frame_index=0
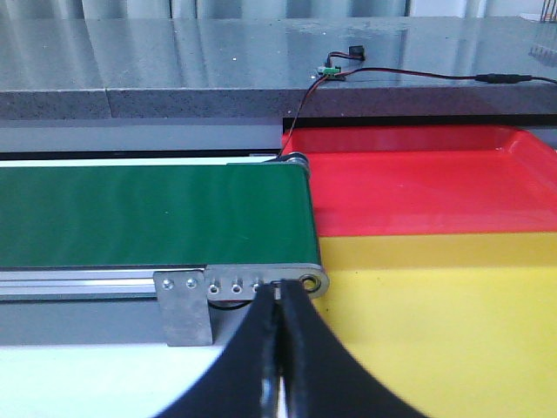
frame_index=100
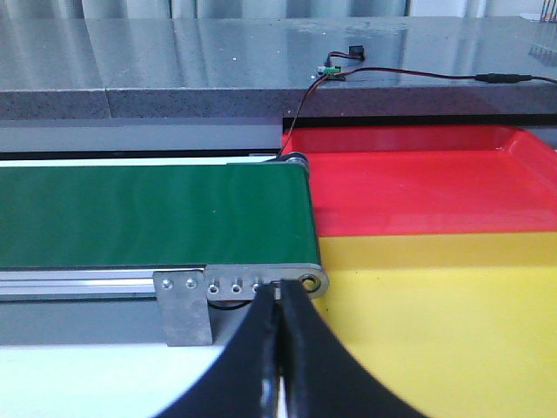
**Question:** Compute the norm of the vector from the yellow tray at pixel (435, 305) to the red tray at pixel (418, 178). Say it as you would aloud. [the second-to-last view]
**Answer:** Nine inches.

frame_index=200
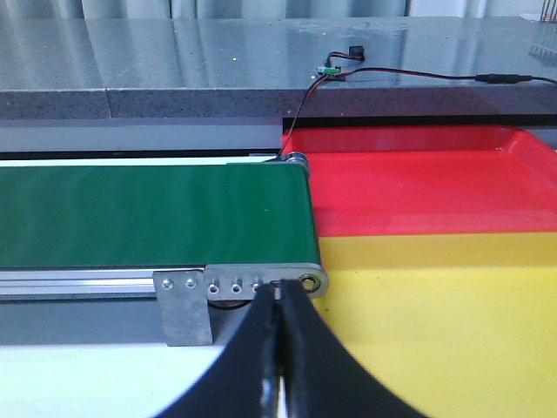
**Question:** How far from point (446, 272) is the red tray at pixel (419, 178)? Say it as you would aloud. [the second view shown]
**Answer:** Seven inches.

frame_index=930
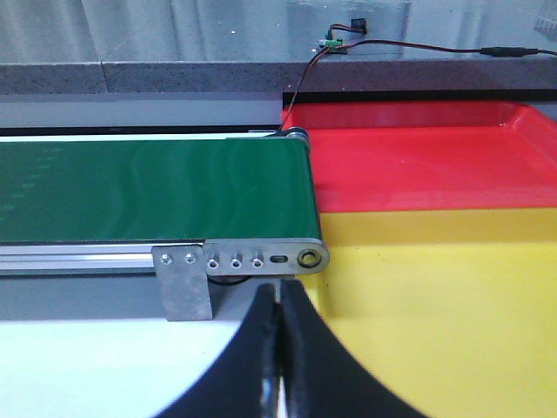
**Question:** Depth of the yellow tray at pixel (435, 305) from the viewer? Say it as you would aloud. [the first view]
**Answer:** Thirteen inches.

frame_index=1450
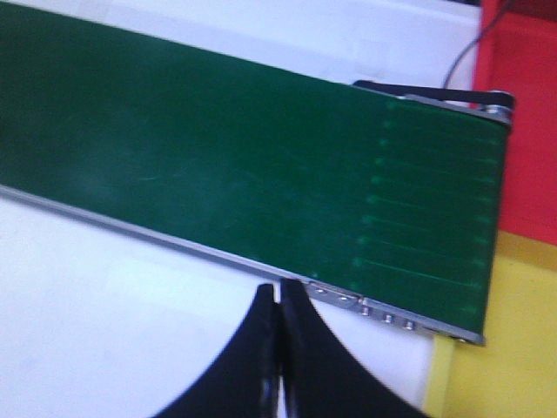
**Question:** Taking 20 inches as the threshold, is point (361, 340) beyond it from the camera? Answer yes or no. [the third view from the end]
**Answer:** No.

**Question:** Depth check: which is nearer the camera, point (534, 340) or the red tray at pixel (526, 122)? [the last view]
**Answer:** Point (534, 340).

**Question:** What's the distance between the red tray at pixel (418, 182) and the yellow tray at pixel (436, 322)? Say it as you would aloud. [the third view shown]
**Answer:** Nine inches.

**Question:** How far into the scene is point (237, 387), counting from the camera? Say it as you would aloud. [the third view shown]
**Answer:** Three inches.

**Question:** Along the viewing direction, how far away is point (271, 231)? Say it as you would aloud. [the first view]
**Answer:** Twelve inches.

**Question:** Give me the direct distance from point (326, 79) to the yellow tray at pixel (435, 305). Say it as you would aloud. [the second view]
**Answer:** Thirteen inches.

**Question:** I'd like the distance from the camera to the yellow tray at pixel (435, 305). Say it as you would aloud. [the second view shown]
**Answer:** Thirteen inches.

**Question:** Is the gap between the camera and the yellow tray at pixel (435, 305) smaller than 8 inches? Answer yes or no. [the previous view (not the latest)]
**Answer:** No.

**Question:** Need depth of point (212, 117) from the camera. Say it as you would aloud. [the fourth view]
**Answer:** Twenty-three inches.

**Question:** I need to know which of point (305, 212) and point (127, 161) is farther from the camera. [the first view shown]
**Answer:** Point (127, 161).

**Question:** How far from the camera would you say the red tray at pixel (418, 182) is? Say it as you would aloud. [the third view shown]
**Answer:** Twenty inches.

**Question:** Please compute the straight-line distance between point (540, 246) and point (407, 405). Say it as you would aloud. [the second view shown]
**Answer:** Fifteen inches.

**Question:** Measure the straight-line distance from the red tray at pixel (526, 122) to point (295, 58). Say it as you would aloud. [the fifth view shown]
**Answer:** Nine inches.

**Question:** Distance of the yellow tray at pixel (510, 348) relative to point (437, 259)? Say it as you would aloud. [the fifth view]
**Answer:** Four inches.

